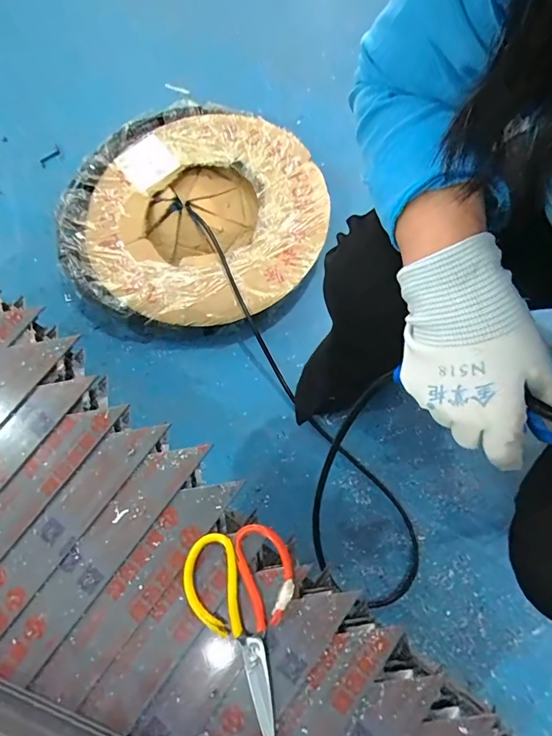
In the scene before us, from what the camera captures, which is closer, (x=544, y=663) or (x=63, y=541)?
(x=63, y=541)

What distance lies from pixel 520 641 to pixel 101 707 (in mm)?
608

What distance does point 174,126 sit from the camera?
3.029 feet

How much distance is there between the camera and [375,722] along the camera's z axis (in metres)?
0.42

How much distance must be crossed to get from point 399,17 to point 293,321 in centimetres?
55.5

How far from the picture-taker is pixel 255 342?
2.716 feet

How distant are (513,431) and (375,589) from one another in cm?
52.9

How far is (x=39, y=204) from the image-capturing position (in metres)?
0.94

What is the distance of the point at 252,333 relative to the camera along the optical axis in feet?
2.73

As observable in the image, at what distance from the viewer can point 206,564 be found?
46.2 cm

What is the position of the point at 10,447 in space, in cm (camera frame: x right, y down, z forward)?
(-31.3, 9.5, 51.3)

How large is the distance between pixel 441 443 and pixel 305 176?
0.56 metres

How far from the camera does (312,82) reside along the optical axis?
3.255 ft

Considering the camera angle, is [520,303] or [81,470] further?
[81,470]

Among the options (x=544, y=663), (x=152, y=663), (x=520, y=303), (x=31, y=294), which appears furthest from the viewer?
(x=31, y=294)

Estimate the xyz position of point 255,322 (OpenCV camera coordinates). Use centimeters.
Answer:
(-3.9, -8.6, 83.4)

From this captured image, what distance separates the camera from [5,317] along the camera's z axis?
56.7cm

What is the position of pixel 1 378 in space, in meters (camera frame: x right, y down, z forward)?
(-0.340, 0.014, 0.541)

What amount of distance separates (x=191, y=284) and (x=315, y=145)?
0.41 m

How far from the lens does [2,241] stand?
36.15 inches

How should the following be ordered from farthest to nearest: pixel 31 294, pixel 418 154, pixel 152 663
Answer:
pixel 31 294 > pixel 152 663 > pixel 418 154

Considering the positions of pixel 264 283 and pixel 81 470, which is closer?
pixel 81 470
